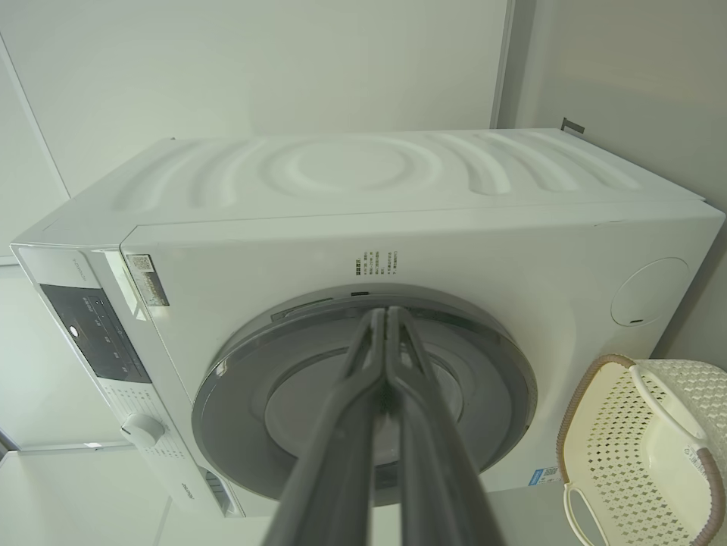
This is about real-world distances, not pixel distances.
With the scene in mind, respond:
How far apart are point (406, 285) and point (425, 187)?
7.6cm

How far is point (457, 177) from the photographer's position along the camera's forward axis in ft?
0.904

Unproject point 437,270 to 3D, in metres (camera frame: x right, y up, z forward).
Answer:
(0.046, 0.002, 0.227)

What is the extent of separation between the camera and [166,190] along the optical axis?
0.263 metres

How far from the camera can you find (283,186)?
10.40 inches

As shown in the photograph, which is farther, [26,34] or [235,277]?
[26,34]

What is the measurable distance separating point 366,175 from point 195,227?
123mm

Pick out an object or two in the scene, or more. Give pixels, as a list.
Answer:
- door (306,403)

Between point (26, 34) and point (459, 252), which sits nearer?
point (459, 252)

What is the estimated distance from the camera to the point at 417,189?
257 millimetres

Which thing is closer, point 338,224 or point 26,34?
point 338,224

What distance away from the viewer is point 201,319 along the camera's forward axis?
0.229 meters

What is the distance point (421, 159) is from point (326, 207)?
0.374 feet

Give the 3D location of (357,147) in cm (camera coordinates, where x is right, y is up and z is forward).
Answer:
(-0.5, 11.3, 33.6)

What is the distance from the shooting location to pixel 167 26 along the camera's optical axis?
0.552 m

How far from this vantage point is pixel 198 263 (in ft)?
0.688

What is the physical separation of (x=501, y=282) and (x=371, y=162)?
0.462 feet

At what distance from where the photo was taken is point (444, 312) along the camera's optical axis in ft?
0.700
